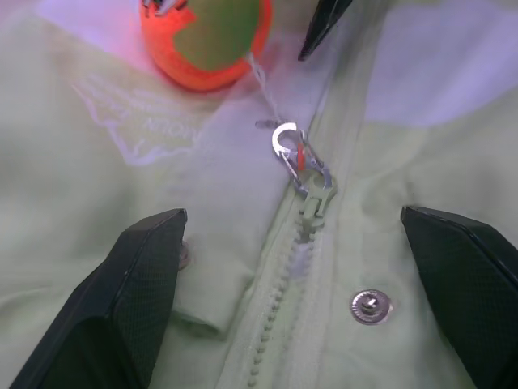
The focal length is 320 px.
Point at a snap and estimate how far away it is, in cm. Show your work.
Location: (371, 305)
Edges: (350, 307), (391, 307)
Size in pixels = 391 - 350 = 41 px
Real size: about 1.1 cm
Depth = focal length * real size / size in pixels = 320 * 1.1 / 41 = 8.6 cm
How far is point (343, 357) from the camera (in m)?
0.084
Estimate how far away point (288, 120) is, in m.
0.130
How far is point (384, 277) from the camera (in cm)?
9.4
